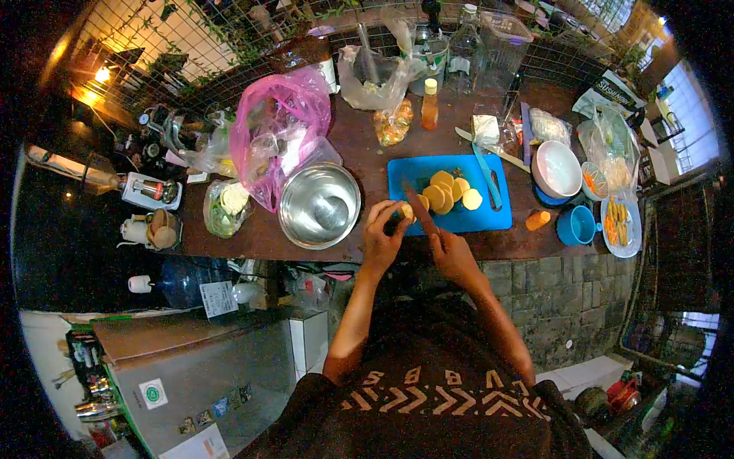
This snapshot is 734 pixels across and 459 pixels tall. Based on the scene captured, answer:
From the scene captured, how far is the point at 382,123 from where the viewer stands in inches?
21.47

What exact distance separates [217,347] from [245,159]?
0.775 m

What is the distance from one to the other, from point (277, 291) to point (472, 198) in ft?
3.400

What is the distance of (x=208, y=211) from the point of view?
59.6 centimetres

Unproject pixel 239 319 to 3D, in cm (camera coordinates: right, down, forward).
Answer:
(-63.0, 40.0, 95.6)

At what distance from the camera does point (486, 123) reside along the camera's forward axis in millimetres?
485

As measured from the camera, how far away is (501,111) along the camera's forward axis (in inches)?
20.66

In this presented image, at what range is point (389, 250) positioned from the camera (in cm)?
46.3

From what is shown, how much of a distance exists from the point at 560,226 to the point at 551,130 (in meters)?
0.265

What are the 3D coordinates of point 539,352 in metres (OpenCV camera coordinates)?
(1.265, 0.868, 1.262)

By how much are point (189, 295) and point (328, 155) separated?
0.847 meters

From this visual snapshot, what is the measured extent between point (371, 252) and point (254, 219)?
829 millimetres

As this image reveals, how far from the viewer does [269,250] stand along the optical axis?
1074 mm

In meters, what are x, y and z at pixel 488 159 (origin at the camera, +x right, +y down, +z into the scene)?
(0.294, -0.192, 0.508)

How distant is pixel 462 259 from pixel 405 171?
253 mm

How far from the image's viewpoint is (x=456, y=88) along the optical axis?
0.535 meters

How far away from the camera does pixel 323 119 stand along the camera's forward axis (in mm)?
541

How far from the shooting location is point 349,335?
0.421m
